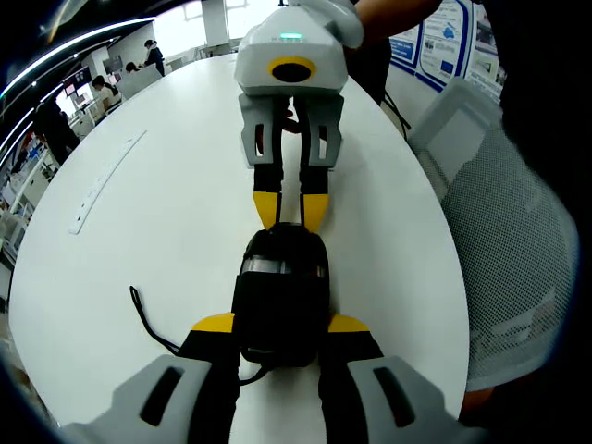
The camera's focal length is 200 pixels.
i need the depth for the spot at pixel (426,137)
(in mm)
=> 273 mm.
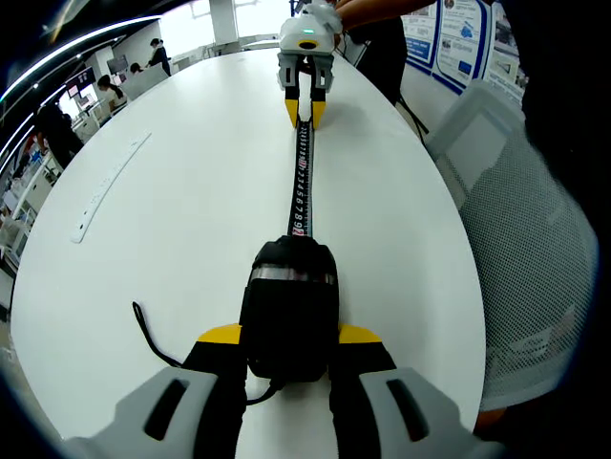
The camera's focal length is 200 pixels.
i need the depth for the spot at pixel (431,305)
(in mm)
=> 151 mm.
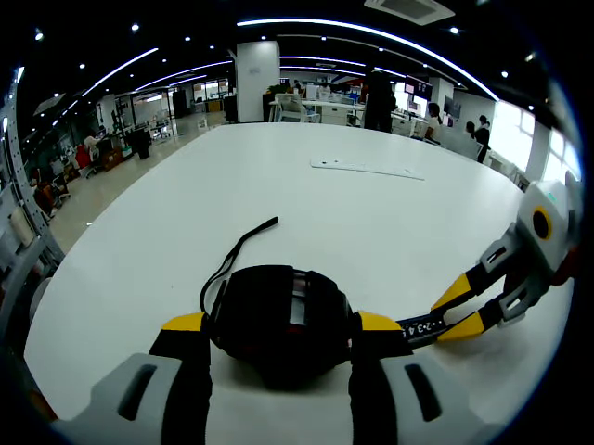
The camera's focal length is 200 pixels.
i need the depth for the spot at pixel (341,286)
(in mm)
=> 181 mm.
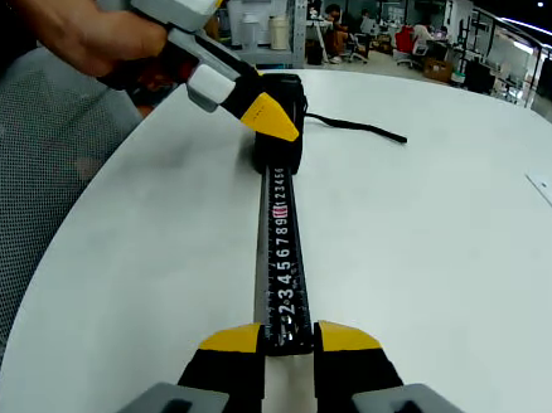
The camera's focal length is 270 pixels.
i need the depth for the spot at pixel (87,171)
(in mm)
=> 279 mm.
